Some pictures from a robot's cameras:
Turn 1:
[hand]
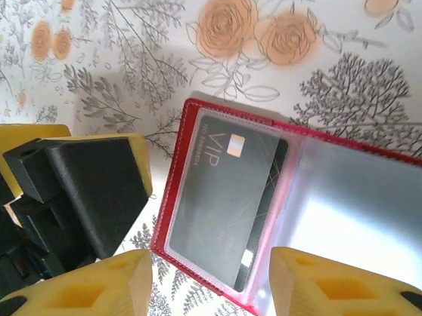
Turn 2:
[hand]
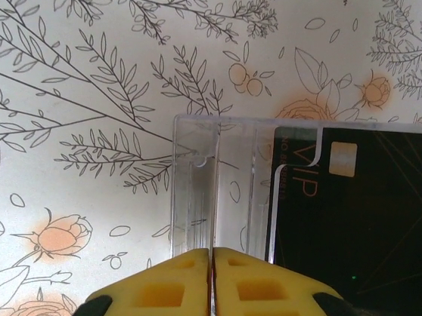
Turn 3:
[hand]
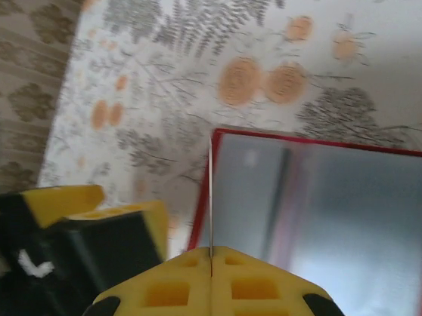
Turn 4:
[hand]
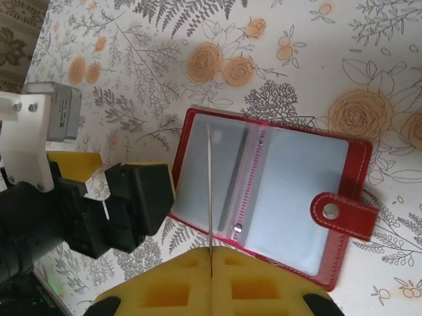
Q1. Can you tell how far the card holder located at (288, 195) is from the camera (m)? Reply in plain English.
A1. That's 0.223 metres.

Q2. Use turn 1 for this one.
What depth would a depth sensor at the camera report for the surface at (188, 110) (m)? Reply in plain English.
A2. I'd estimate 0.177 metres.

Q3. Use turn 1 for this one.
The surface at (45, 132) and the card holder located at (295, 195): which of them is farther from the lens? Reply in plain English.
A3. The surface at (45, 132), I'd say.

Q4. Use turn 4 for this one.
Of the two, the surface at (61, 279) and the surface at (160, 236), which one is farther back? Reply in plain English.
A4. The surface at (61, 279) is the farther one.

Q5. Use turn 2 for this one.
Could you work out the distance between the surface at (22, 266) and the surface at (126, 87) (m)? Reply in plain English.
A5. That's roughly 0.079 metres.

